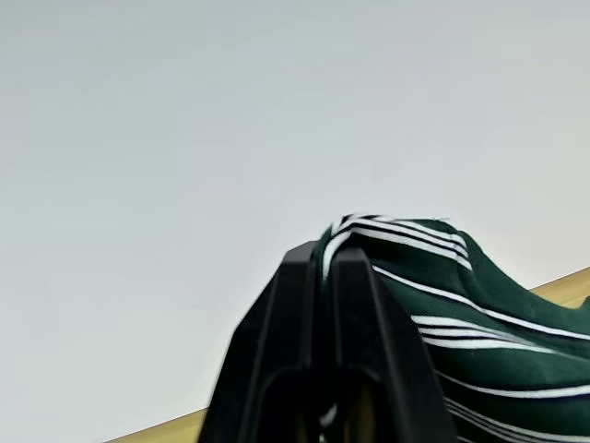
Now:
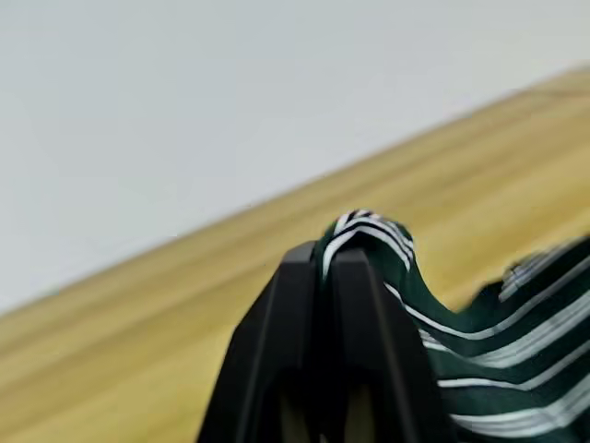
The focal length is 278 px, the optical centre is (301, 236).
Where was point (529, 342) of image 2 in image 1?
out of view
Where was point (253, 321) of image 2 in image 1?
on the gripper
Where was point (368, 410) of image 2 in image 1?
on the gripper
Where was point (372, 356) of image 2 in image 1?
on the gripper
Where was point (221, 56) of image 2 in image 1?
hidden
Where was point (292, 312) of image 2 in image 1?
on the gripper
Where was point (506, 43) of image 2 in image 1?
out of view
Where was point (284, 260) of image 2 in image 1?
on the gripper
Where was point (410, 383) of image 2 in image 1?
on the gripper
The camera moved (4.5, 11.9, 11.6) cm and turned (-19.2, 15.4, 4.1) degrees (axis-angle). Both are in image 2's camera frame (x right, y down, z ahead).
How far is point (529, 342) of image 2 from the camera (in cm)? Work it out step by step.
Same point in image 1: out of view, so can't triangulate
Estimated depth ~ 24.8 cm
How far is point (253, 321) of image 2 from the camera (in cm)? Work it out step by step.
Same point in image 1: it moves with the camera, so can't triangulate
Estimated depth ~ 6.3 cm
